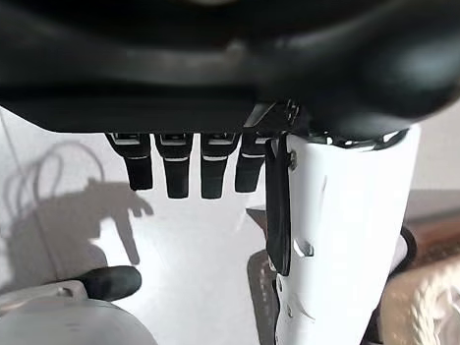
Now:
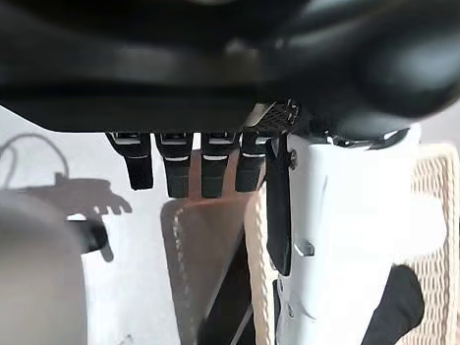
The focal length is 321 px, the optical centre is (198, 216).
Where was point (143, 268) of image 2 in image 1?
[232, 324]
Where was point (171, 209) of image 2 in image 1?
[257, 262]
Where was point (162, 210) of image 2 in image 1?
[249, 263]
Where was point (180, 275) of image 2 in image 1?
[268, 330]
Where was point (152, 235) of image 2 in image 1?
[240, 290]
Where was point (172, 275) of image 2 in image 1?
[260, 331]
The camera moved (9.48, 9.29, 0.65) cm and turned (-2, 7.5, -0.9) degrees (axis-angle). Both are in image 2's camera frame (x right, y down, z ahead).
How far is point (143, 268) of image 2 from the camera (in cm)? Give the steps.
In image 1: (232, 324)
Lens distortion: small
Without the rotation = (232, 324) rotated by (2, -7.5, 0.9) degrees = (188, 311)
Disparity in x = 188 - 143 = 45 px
Pixels from centre = 188 - 198 = -10 px
Depth = (focal length * move right - pixels from centre * move ahead) / disparity = (321 * 9.48 - (-10) * 0.65) / 45 = (3043.08 - (-6.5)) / 45 = 3049.58 / 45 = 67.8 cm
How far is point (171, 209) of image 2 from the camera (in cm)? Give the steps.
In image 1: (257, 262)
Lens distortion: small
Without the rotation = (257, 262) rotated by (2, -7.5, 0.9) degrees = (214, 251)
Disparity in x = 214 - 171 = 43 px
Pixels from centre = 214 - 198 = 16 px
Depth = (focal length * move right - pixels from centre * move ahead) / disparity = (321 * 9.48 - 16 * 0.65) / 43 = (3043.08 - 10.4) / 43 = 3032.68 / 43 = 70.5 cm
